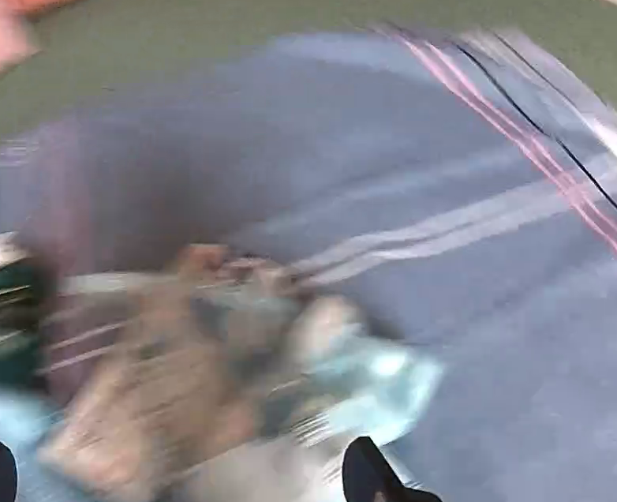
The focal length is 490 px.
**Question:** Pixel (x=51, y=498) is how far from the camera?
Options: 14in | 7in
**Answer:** 7in

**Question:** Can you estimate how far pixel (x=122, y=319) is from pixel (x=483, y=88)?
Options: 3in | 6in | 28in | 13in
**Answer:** 13in

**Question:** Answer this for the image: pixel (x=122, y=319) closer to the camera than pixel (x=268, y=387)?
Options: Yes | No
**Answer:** No

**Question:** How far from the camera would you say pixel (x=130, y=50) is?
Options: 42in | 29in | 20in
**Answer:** 20in

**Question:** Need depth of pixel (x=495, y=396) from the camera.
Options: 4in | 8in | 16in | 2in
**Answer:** 8in

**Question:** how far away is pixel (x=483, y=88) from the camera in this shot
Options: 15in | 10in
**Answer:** 15in

